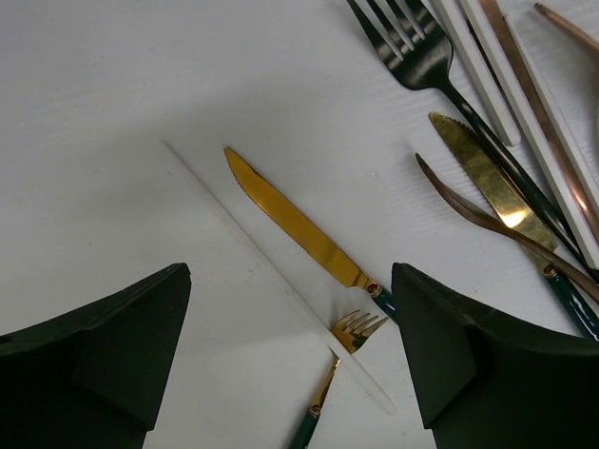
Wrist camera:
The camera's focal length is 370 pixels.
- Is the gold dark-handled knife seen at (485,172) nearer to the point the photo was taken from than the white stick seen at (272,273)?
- Yes.
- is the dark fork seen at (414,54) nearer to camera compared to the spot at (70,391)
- No.
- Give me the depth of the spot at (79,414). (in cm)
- It's 7.7 centimeters away.
